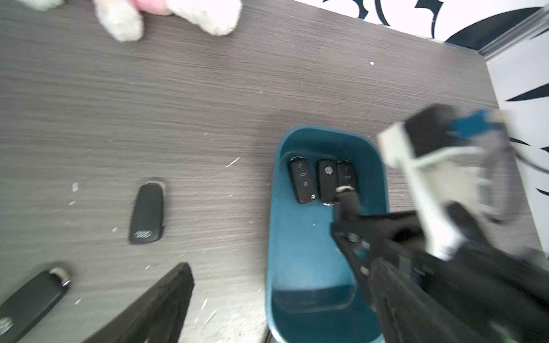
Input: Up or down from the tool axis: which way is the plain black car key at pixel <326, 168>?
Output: Down
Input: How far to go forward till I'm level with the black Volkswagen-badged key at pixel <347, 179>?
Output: 0.202 m
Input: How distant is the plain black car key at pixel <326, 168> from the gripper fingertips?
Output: 0.226 m
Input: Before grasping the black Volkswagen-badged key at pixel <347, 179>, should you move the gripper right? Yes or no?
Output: Yes
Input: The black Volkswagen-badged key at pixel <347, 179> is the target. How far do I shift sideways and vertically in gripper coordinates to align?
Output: Right 0.112 m, down 0.068 m
